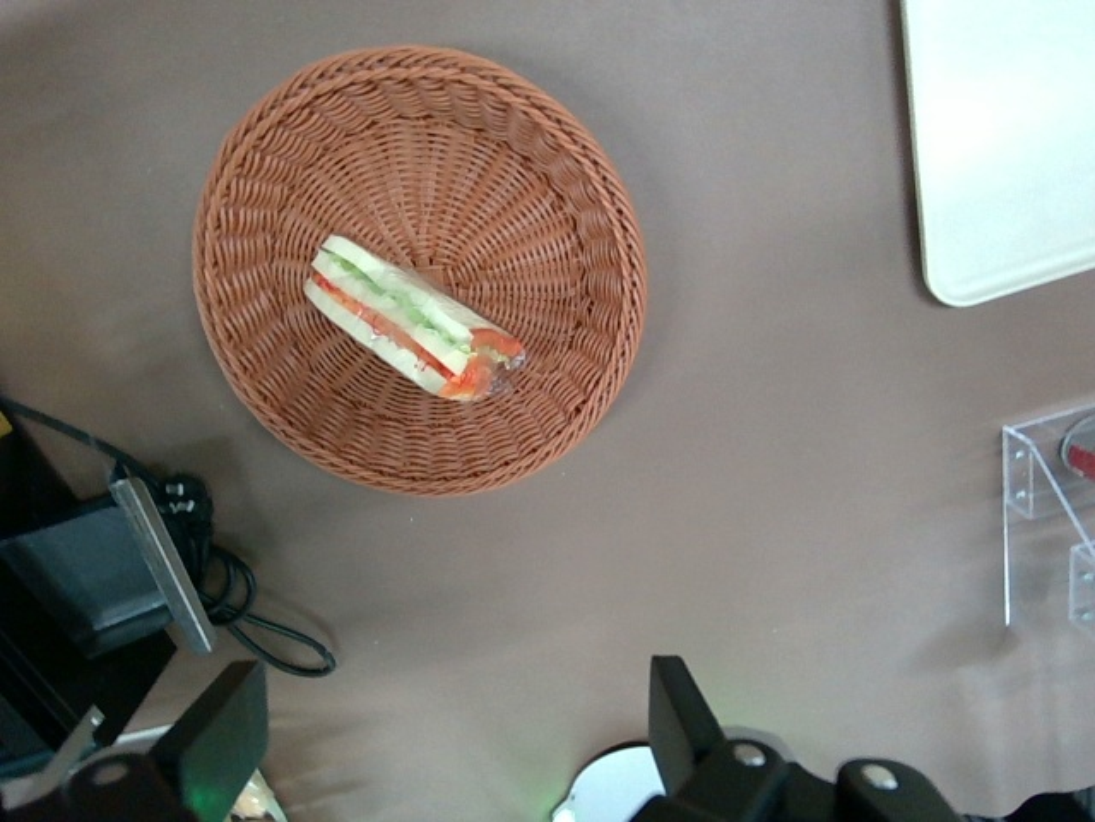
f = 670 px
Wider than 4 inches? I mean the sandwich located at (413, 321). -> Nope.
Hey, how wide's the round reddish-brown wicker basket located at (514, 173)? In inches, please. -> 11.4 inches wide.
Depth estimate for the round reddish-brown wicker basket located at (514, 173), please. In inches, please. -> It's about 17.6 inches away.
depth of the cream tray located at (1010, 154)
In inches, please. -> The cream tray located at (1010, 154) sits about 18.4 inches away.
